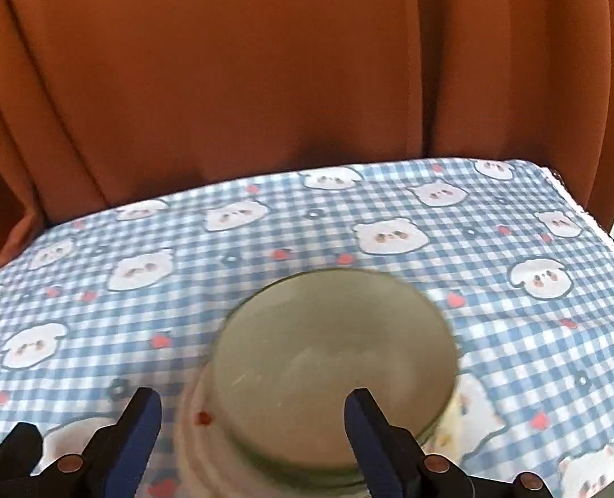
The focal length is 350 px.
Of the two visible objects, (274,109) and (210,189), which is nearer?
(274,109)

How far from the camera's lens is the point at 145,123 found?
0.496m

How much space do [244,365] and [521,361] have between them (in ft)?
0.924

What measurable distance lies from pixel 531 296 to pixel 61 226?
2.549 ft

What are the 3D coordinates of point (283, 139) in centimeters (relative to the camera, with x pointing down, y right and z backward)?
(-18.9, -3.4, -57.5)

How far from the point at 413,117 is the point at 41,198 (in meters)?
0.681

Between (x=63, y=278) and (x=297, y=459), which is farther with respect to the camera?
(x=63, y=278)

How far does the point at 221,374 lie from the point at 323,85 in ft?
1.618

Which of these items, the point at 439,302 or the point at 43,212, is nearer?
the point at 439,302

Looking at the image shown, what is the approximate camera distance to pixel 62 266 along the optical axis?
17.62 inches

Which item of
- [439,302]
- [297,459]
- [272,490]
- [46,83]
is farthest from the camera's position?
[46,83]

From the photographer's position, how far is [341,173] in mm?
595

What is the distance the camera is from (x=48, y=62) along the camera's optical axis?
1.218ft

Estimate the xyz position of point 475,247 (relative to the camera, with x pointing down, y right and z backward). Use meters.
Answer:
(-0.010, 0.227, -0.430)

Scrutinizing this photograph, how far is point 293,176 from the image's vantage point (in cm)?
59.3

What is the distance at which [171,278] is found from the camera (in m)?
0.404

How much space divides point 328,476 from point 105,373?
0.916ft

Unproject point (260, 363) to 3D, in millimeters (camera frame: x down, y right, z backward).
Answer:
(58, -23, -169)

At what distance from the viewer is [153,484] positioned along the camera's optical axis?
20.6 cm

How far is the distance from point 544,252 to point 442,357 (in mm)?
395

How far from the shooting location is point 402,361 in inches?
6.42

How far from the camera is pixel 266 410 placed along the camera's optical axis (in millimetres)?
145

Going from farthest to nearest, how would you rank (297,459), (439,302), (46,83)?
(46,83) → (439,302) → (297,459)
